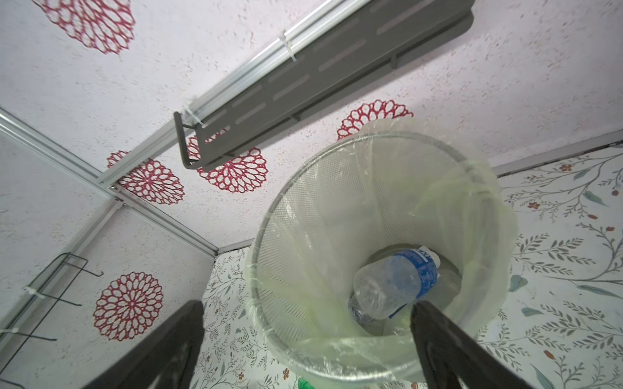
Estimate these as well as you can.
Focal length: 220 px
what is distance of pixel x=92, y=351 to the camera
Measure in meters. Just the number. 0.548
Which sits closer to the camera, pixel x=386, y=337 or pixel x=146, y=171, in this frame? pixel x=386, y=337
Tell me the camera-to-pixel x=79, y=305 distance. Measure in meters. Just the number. 0.549
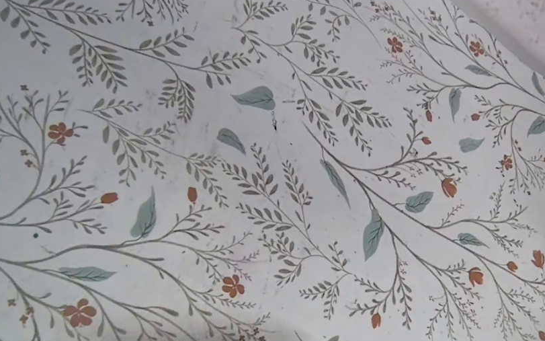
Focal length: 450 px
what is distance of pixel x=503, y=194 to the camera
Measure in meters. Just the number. 0.386
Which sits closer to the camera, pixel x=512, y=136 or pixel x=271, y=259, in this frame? pixel x=271, y=259
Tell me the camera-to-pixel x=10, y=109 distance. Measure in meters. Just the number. 0.308
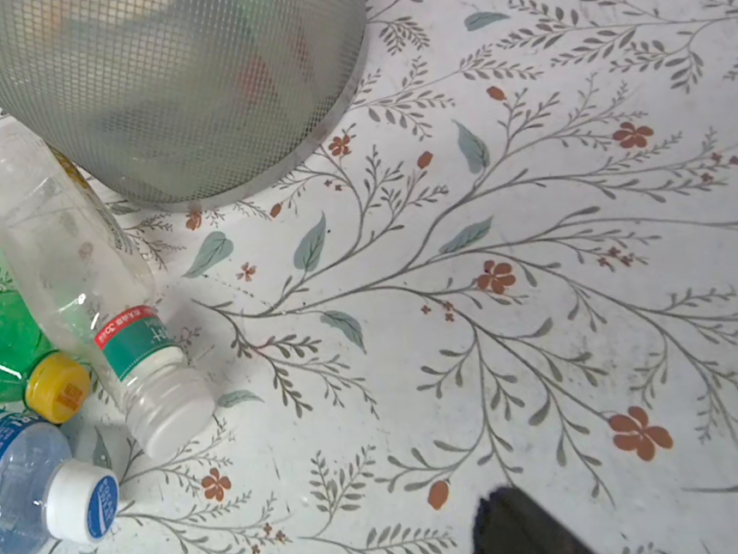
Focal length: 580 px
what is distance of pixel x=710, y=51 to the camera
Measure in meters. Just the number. 0.321
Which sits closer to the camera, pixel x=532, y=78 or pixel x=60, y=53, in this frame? pixel x=60, y=53
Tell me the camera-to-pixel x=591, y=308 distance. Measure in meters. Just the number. 0.292
